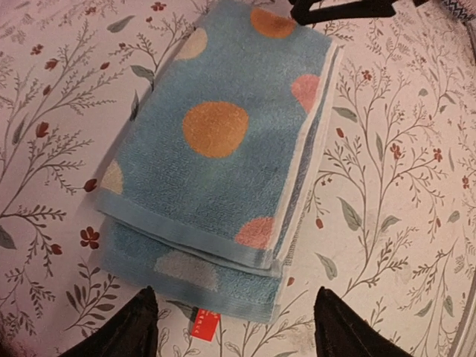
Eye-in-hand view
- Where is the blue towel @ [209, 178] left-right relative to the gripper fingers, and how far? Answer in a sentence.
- It comes to 1.8 cm to the left.
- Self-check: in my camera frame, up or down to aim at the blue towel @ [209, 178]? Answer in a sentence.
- Camera frame says up.
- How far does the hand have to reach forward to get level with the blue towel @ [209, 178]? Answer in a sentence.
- The blue towel @ [209, 178] is 8.7 cm ahead.
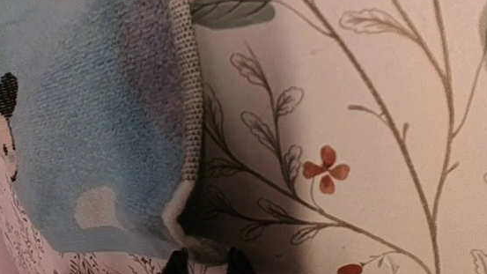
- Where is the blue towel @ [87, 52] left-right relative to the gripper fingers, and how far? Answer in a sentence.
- It comes to 4.5 cm to the left.
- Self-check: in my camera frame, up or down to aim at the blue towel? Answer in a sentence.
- Camera frame says up.
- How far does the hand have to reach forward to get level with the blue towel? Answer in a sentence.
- The blue towel is 4.1 cm ahead.
